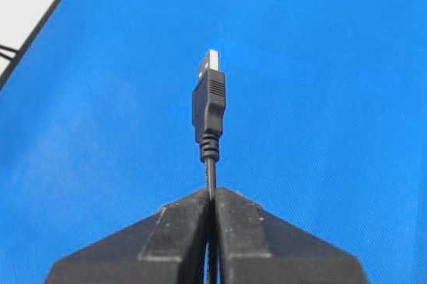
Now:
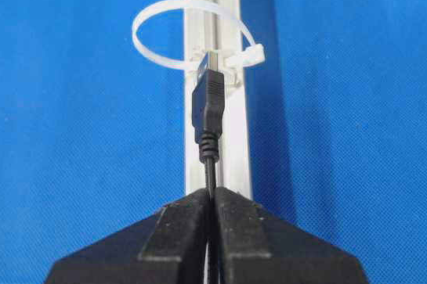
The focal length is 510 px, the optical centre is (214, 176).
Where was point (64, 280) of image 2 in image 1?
on the gripper
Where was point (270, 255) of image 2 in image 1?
on the gripper
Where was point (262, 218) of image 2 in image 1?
on the gripper
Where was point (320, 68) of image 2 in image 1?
out of view
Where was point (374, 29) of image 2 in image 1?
out of view
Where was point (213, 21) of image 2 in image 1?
out of view
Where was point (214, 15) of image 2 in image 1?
out of view
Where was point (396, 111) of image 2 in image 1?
out of view
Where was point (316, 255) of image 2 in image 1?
on the gripper
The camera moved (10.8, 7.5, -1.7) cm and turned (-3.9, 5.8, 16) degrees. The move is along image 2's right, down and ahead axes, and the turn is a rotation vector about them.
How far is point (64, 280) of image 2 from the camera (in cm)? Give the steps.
Match in image 1: it moves with the camera, so can't triangulate
Depth ≈ 8.6 cm
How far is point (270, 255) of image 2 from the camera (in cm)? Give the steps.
Match in image 1: it moves with the camera, so can't triangulate
Depth ≈ 9.6 cm
